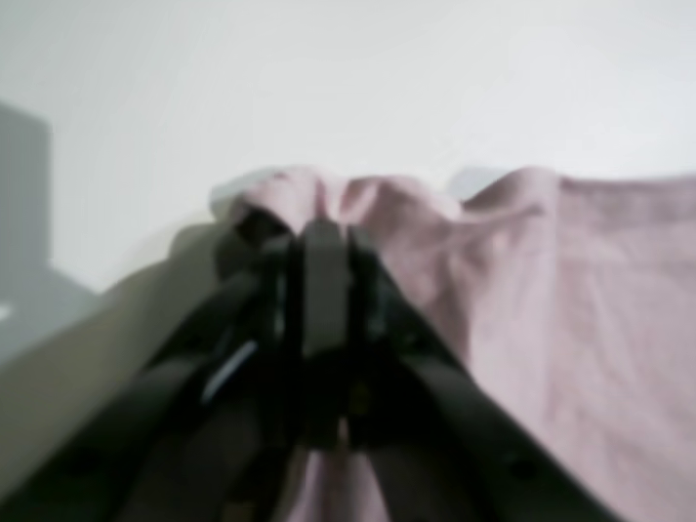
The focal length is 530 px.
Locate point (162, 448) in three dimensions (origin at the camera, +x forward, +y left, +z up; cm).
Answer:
(6.5, 2.4, -2.4)

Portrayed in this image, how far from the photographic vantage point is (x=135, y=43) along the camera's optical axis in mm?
138

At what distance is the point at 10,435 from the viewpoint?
0.383 ft

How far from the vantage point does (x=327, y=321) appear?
9.5 cm

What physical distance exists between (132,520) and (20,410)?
3.23 inches

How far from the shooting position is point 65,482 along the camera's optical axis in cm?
5.7

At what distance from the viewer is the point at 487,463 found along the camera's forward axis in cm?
6.3

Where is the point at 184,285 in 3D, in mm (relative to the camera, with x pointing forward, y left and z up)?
(132, 42, -6)

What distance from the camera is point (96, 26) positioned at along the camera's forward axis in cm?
13.6

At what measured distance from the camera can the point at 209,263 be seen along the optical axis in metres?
0.135

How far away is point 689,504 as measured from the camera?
0.509ft

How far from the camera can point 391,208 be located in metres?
0.139

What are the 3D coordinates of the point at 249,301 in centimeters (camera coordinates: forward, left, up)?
(9.4, 1.8, -0.7)
